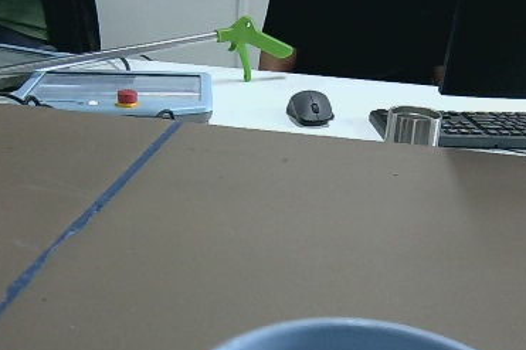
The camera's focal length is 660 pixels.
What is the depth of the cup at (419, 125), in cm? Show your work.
True span ~ 5.4 cm
Edge pixels: (387, 122), (438, 127)
Apparent span = sqrt((438 - 387)**2 + (127 - 122)**2) = 51 px
Depth = focal length * true span / apparent span = 660 * 5.4 / 51 = 69.9 cm
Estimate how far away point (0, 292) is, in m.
0.378
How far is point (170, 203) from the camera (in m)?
0.505
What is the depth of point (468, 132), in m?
0.992
